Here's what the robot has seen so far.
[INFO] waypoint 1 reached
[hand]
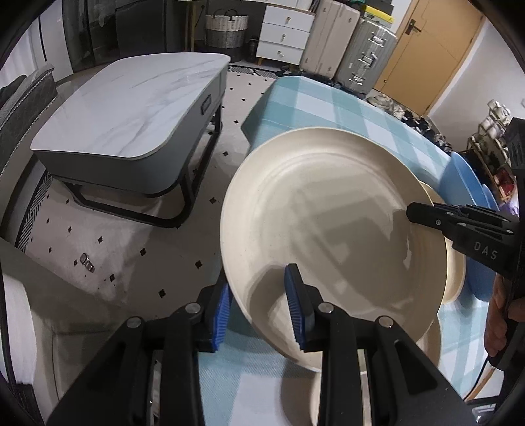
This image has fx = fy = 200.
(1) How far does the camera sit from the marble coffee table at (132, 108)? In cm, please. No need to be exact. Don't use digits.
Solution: Thirty-seven centimetres.
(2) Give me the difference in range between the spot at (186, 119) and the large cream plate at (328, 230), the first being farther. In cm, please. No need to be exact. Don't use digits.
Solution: Twenty-five centimetres.
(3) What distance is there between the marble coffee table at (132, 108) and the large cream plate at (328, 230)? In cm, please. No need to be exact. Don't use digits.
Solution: Fifty-two centimetres.
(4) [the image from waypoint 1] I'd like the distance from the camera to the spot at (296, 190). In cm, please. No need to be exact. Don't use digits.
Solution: Sixteen centimetres.
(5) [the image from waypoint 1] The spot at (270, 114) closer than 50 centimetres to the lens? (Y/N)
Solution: Y.
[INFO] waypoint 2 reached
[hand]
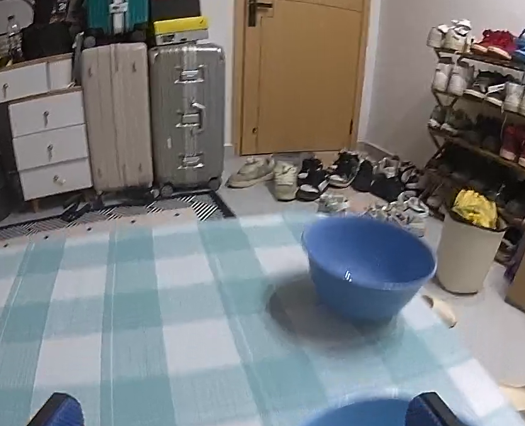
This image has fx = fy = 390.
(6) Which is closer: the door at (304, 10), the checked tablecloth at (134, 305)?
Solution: The checked tablecloth.
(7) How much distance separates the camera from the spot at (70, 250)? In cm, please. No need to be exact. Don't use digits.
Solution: Fifty-six centimetres.
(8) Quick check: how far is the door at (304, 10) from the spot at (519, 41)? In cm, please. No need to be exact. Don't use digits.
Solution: One hundred thirty-three centimetres.
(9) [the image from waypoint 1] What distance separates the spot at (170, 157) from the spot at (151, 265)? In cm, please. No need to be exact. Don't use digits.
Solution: Thirty-six centimetres.
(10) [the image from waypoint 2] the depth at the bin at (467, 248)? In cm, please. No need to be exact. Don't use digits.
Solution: One hundred seventeen centimetres.
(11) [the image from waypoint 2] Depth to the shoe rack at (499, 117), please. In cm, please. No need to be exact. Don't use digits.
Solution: One hundred forty-nine centimetres.
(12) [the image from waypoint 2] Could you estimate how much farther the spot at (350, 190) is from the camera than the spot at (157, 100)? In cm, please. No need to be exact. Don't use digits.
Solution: Forty centimetres.
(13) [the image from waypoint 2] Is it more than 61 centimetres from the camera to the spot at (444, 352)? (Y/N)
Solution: N.
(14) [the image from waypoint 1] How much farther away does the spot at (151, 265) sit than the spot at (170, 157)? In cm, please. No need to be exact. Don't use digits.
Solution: Sixteen centimetres.
